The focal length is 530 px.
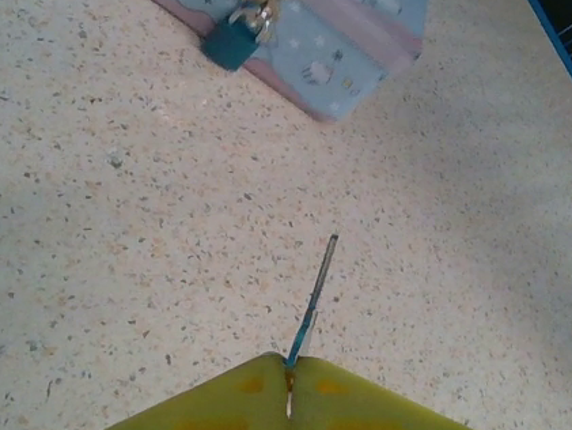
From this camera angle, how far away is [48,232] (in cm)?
21.6

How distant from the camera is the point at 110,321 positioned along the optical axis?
0.22m

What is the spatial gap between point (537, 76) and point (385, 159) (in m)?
0.35

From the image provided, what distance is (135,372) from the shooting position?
215mm

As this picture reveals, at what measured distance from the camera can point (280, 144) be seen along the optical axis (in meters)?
0.32

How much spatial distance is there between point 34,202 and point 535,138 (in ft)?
1.60

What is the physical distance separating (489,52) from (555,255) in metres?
0.23

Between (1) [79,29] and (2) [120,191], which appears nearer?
(2) [120,191]

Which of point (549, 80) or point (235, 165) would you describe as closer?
point (235, 165)

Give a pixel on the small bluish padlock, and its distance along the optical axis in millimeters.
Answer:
[233, 42], 288 millimeters

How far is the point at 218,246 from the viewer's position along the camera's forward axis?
0.861 feet

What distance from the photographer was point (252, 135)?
0.31 metres

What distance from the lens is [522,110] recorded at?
21.55 inches

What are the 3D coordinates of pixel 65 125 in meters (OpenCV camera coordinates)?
(-0.101, -0.041, 0.239)

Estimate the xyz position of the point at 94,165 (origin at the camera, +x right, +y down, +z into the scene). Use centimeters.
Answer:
(-8.8, -2.3, 24.0)

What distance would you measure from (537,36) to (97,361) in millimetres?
678

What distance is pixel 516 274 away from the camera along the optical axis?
413 mm

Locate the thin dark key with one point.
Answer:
[314,293]

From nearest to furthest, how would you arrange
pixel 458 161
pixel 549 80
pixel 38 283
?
1. pixel 38 283
2. pixel 458 161
3. pixel 549 80
